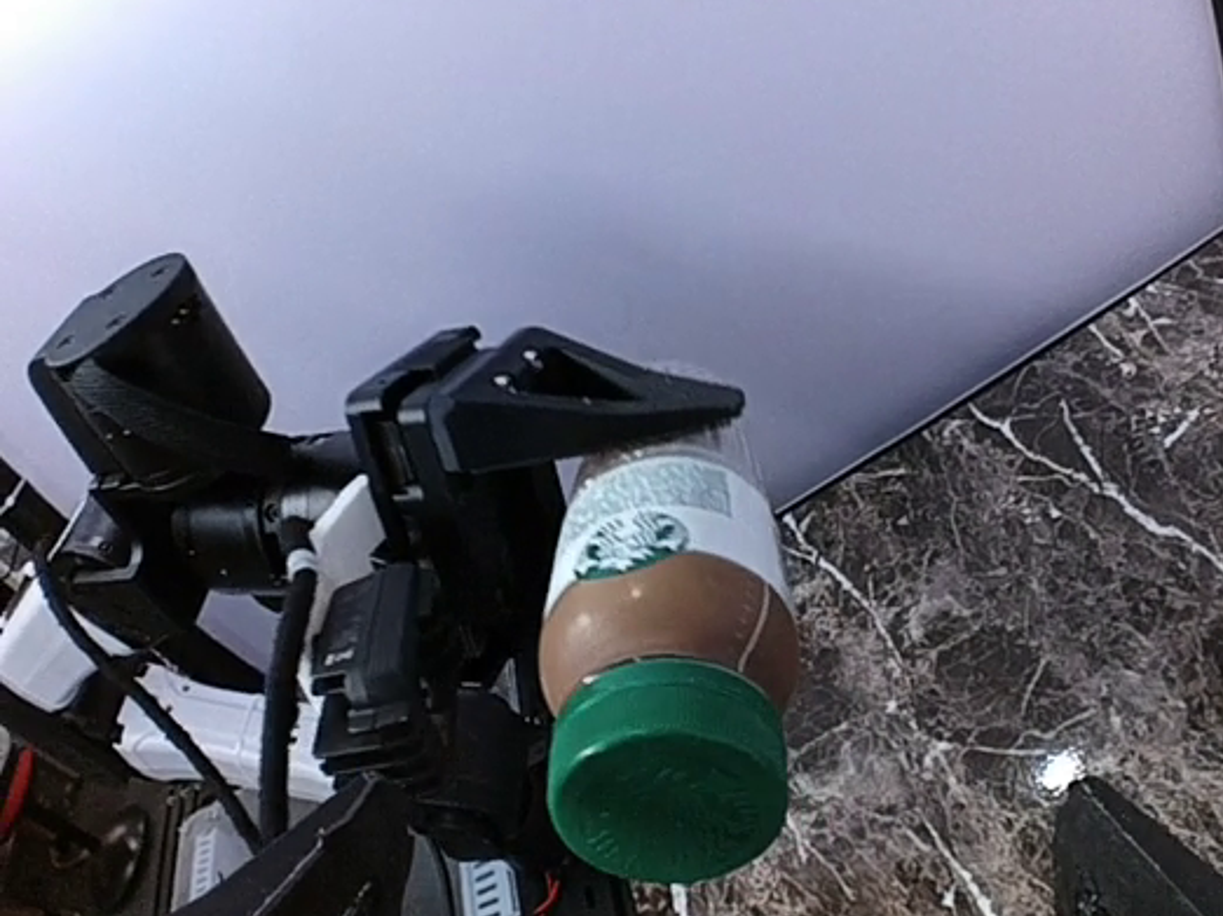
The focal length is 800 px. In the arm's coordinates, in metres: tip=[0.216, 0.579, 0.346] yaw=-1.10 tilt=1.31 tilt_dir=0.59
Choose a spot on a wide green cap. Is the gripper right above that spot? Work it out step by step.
Wide green cap: at (668, 750)
Spot straight below the gripper: below the image
Gap right in the image ≈ -0.012 m
Gap up in the image ≈ 0.017 m
Image right, in the arm's axes = (cos(yaw), sin(yaw)) = (cos(-1.10), sin(-1.10)) = (0.454, -0.891)
Image up, in the arm's axes = (-sin(yaw), cos(yaw)) = (0.891, 0.454)
Move = gap right * image right + gap up * image up = -0.012 * (0.454, -0.891) + 0.017 * (0.891, 0.454) = (0.010, 0.018) m
New position = tip + move = (0.216, 0.579) + (0.010, 0.018) = (0.226, 0.597) m
Distance to move = sqrt(0.010^2 + 0.018^2) = 0.021 m
Lined up (within 0.02 m)? 0.021 >= 0.02, so no
